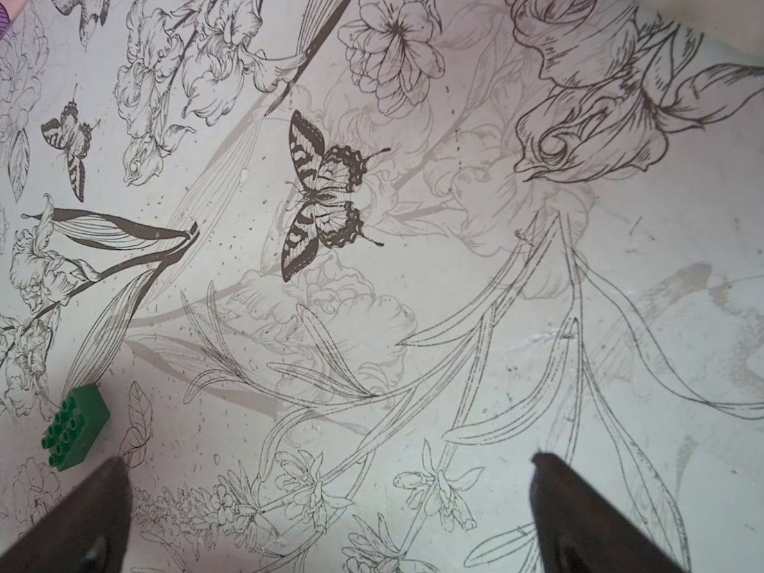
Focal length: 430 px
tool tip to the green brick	31.9 cm
